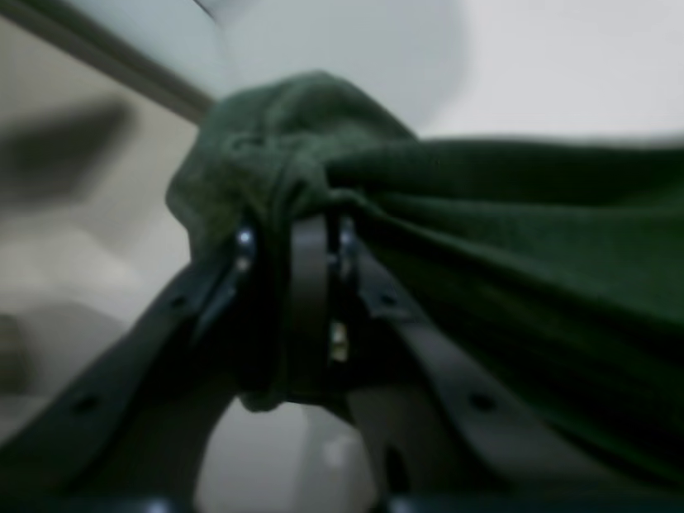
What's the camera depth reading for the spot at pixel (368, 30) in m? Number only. 0.321
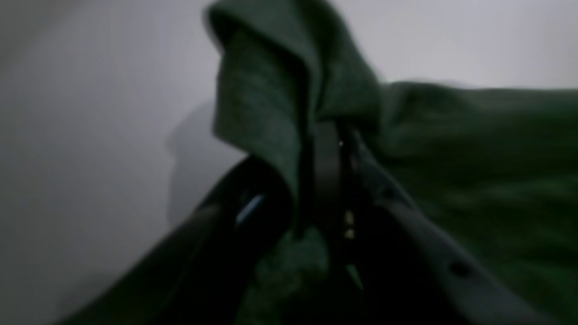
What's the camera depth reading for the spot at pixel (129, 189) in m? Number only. 0.189
